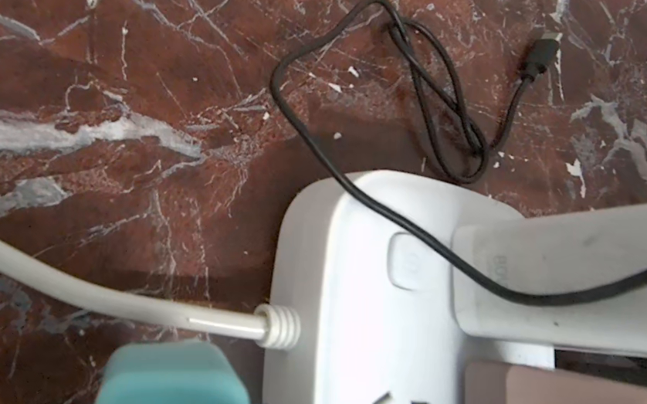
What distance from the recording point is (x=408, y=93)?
0.735 feet

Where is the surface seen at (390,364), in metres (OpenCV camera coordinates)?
(0.016, 0.042, 0.165)

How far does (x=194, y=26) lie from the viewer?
165 millimetres

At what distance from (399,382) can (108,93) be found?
116mm

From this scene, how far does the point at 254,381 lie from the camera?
170 mm

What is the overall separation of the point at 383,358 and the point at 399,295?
1.7cm

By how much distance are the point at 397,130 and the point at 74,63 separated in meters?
0.13

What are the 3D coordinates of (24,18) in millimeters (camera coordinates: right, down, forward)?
(-85, -49, 130)

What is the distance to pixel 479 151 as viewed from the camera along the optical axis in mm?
241

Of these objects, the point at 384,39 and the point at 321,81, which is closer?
the point at 321,81

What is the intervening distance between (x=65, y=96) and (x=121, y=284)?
0.05 m

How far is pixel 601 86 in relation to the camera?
12.15 inches

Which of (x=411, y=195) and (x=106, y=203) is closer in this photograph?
(x=106, y=203)

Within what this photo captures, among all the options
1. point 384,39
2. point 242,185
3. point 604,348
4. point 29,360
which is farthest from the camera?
point 384,39

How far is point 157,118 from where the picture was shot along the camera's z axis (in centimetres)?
15.5

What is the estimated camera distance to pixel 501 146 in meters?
0.25

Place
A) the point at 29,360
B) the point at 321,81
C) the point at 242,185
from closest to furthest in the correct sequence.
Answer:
the point at 29,360 → the point at 242,185 → the point at 321,81

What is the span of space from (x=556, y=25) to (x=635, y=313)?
0.611 ft

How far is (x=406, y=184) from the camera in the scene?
6.82 inches

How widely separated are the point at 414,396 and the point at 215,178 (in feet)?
0.27

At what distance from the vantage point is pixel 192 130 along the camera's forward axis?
16.3 cm

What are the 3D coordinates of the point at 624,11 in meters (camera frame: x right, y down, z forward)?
(0.158, -0.100, 0.330)

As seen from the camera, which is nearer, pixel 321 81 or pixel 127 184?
pixel 127 184
